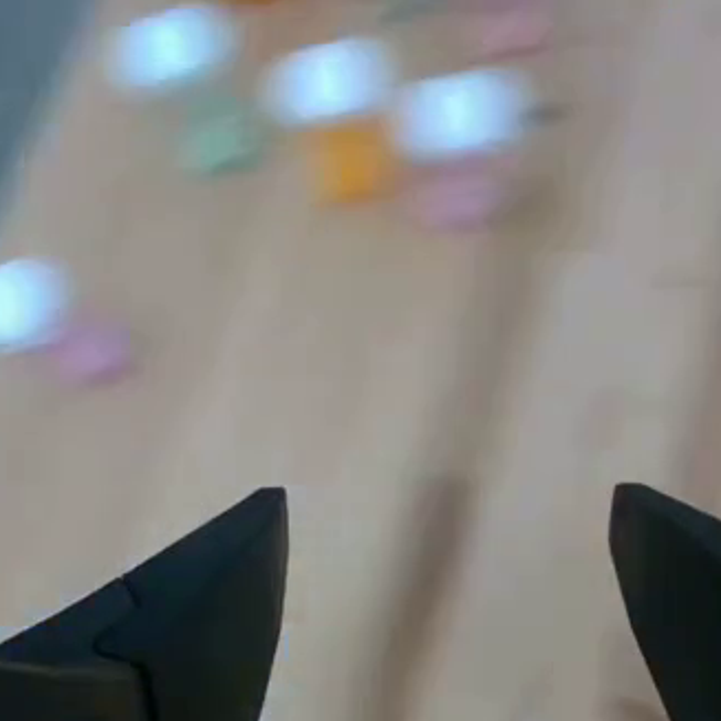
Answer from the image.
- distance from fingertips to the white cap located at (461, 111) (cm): 14.7
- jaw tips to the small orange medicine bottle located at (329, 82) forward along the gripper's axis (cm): 14.3
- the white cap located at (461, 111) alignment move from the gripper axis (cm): right: 1.3, up: 6.2
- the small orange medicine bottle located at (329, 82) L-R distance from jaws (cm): left: 2.8
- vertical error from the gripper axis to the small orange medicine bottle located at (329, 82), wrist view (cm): up: 7.1
